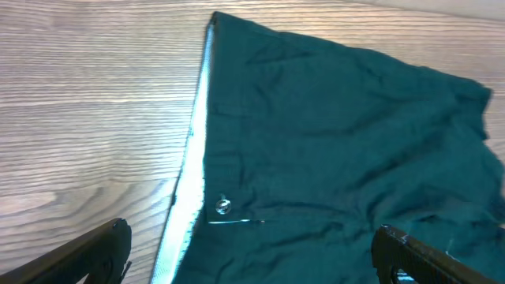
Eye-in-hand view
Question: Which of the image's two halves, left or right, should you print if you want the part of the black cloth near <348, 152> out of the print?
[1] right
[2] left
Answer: [2]

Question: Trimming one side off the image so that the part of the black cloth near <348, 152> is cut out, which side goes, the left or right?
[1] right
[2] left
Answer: [1]

